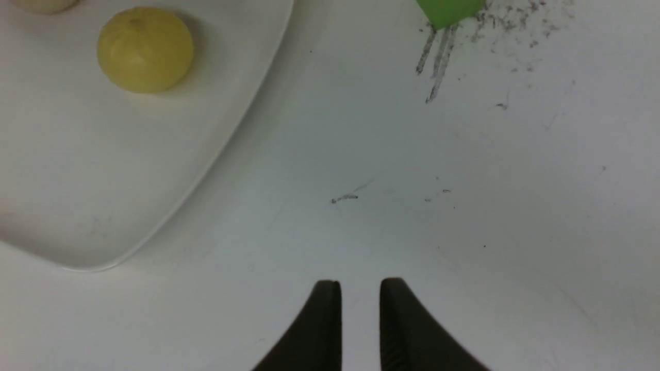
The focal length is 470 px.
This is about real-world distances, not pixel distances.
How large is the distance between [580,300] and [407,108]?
143 mm

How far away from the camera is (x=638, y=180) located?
0.883 ft

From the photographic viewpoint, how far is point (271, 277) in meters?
0.263

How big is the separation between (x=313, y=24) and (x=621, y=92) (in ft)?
0.628

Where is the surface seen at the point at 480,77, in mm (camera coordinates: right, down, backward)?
(93, -70, -285)

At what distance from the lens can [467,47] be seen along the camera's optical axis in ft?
0.952

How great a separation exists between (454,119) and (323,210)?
9.5cm

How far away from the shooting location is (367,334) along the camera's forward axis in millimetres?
253

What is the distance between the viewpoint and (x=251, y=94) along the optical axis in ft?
0.952

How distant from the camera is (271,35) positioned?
0.975 feet

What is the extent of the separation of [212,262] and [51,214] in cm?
10.1

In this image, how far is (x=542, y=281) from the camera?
25.7 cm

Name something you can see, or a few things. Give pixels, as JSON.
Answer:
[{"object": "green cube", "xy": [450, 10]}]

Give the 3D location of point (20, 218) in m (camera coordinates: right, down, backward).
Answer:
(-0.181, 0.016, -0.275)

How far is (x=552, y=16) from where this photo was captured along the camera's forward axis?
0.968 feet
